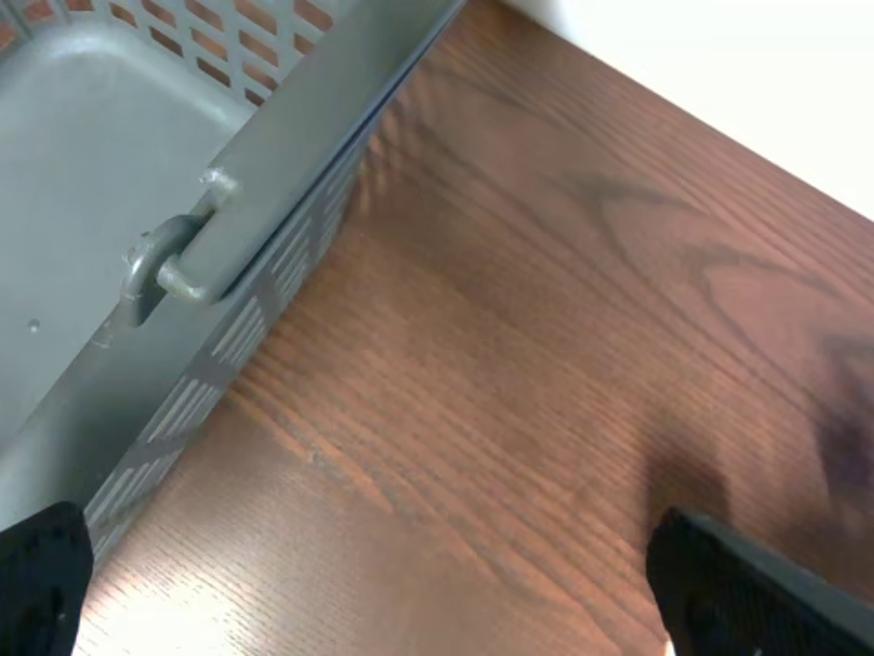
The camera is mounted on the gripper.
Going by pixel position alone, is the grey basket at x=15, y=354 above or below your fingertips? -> above
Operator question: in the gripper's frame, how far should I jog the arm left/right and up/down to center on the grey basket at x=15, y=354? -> left: 21.4 centimetres / down: 9.9 centimetres
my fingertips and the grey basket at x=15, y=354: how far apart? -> 33.8 centimetres
